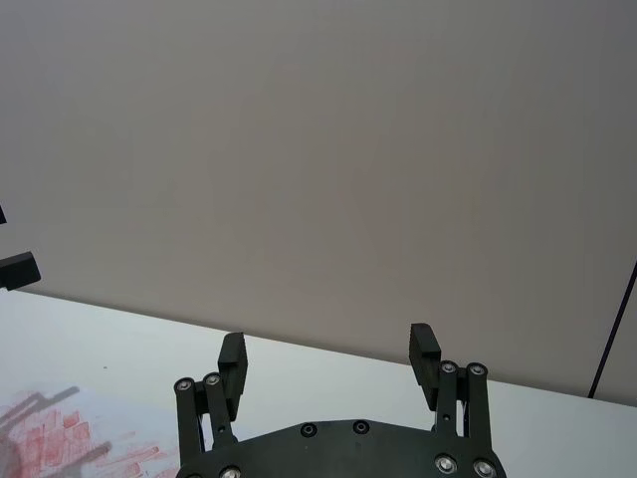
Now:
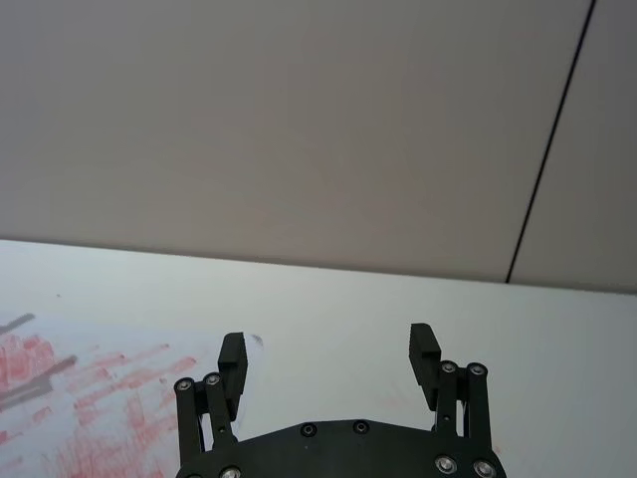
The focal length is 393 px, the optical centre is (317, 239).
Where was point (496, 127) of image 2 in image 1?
[578, 229]
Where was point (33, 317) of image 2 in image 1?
[77, 390]
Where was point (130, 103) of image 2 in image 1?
[194, 182]
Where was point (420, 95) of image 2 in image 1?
[491, 191]
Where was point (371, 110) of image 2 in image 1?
[436, 203]
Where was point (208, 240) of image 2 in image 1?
[256, 318]
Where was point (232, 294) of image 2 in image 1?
[276, 383]
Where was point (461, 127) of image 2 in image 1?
[536, 227]
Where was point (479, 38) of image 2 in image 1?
[560, 138]
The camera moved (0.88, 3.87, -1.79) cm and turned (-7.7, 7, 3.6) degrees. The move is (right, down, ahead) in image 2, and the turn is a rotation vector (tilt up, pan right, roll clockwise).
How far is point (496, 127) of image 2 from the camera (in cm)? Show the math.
In image 1: (578, 229)
Lens distortion: small
With the camera's turn undone = (578, 229) rotated by (7.7, -7, -3.6) degrees = (514, 164)
Parallax in y = 164 − 127 = 37 px
Pixels from centre = 164 − 239 = -75 px
Depth = (focal length × move down − pixels from centre × move ahead) / parallax = (393 × 3.87 − (-75) × (-1.79)) / 37 = (1520.91 − 134.25) / 37 = 1386.66 / 37 = 37.5 cm
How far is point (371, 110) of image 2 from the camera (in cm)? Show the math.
In image 1: (436, 203)
Lens distortion: small
With the camera's turn undone = (436, 203) rotated by (7.7, -7, -3.6) degrees = (383, 145)
Parallax in y = 145 − 110 = 35 px
Pixels from centre = 145 − 239 = -94 px
Depth = (focal length × move down − pixels from centre × move ahead) / parallax = (393 × 3.87 − (-94) × (-1.79)) / 35 = (1520.91 − 168.26) / 35 = 1352.65 / 35 = 38.6 cm
